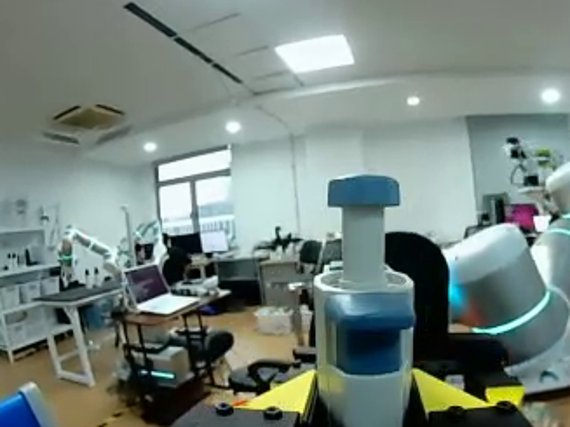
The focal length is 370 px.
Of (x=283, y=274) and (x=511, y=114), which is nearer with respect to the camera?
(x=283, y=274)

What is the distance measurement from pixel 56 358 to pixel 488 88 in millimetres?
5361

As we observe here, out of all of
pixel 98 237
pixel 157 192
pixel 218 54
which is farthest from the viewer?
pixel 157 192

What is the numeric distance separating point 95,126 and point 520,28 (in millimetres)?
4631

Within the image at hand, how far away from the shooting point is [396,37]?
2.797 m

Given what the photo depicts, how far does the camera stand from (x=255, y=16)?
94.89 inches

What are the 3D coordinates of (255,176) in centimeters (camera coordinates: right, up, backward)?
(-47.3, 57.1, -580.4)

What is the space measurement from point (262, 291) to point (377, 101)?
2793 mm

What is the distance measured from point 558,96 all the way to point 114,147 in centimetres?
617.4

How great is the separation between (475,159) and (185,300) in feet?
14.644

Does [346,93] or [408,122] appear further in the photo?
[408,122]

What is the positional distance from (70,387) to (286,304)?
258.9 cm

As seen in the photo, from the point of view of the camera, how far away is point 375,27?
2627mm

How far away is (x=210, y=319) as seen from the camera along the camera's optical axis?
4.635 m

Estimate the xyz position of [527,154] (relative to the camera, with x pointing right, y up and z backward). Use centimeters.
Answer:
(146.4, 39.3, -190.5)

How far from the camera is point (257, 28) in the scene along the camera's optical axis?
8.516 ft

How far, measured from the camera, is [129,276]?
6.973ft

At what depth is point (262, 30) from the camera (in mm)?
2628

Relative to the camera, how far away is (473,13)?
2275 millimetres

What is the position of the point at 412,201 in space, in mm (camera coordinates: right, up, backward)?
(1796, 183, -5040)

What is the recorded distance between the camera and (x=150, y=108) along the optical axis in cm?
400.3

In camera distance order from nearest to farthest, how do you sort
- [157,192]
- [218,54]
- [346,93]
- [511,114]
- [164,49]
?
[164,49], [218,54], [346,93], [511,114], [157,192]

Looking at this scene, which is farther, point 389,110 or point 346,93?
point 389,110
